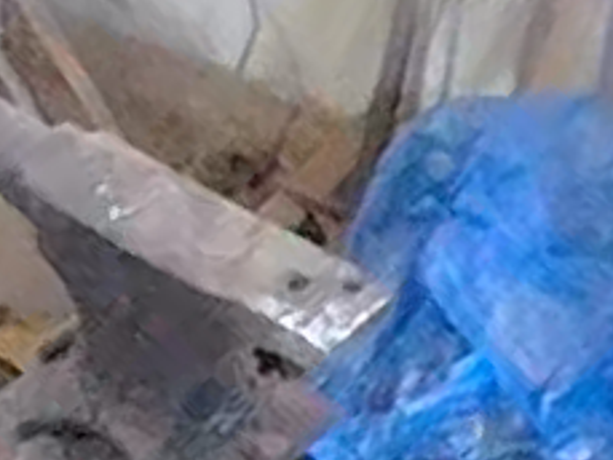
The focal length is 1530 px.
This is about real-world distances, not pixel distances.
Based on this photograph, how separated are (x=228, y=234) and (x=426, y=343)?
0.67 m

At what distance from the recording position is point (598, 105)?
1.89 m

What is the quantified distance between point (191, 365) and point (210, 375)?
19 millimetres

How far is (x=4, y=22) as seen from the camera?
2.65 metres

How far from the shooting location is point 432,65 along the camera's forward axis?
2.26 meters

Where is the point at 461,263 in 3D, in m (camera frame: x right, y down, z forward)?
(0.183, 0.040, 1.822)

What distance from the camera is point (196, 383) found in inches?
52.11

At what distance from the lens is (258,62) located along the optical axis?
2.54 m

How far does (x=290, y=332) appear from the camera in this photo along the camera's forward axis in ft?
3.86

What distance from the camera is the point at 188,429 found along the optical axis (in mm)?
1335

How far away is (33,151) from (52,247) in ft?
0.30

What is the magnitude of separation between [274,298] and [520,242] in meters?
0.70

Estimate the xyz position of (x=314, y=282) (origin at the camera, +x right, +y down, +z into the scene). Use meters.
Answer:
(0.006, 0.041, 1.205)

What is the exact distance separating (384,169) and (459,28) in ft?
1.04

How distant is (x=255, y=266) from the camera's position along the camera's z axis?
1.23 metres

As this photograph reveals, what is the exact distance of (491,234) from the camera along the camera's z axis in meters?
1.83

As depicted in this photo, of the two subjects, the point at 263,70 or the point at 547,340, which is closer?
the point at 547,340

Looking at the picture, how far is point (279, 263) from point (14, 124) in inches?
11.75

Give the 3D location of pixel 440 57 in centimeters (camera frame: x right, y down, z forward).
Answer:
(19.6, -25.3, 226.0)
